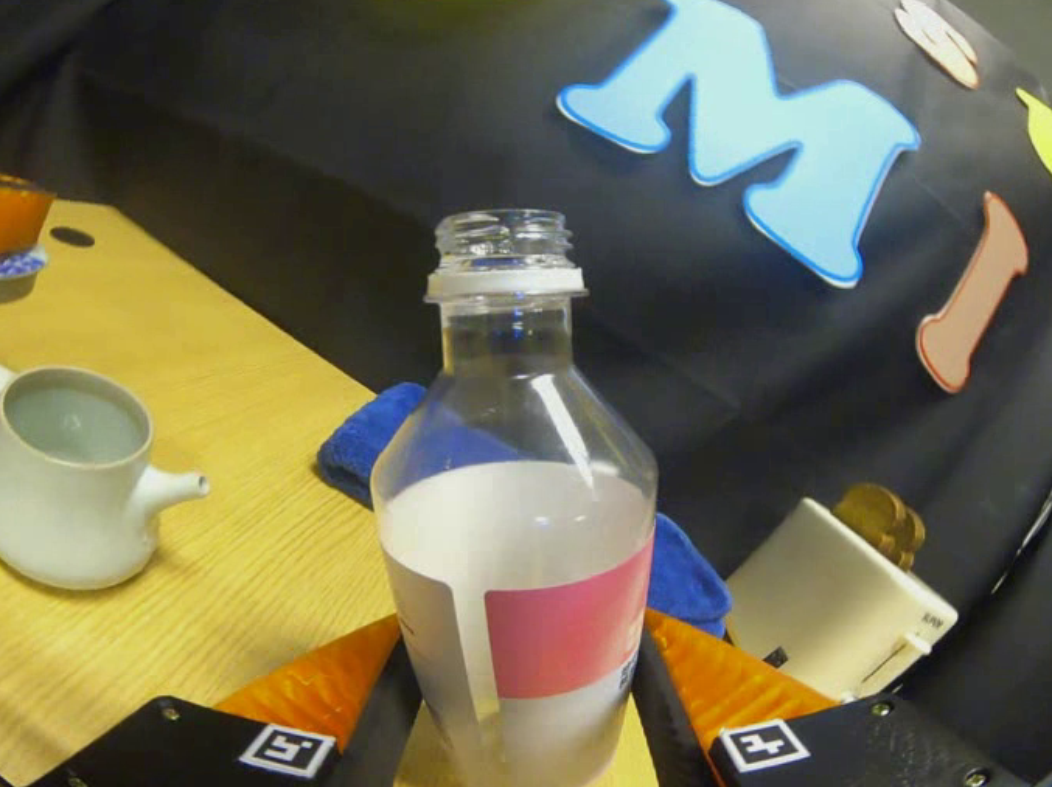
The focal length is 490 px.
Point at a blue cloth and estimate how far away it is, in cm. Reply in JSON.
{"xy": [686, 589], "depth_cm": 35.4}
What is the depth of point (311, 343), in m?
0.458
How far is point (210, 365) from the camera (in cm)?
34.6
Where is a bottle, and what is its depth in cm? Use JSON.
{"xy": [513, 472], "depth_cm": 8.6}
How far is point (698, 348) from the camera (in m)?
0.442
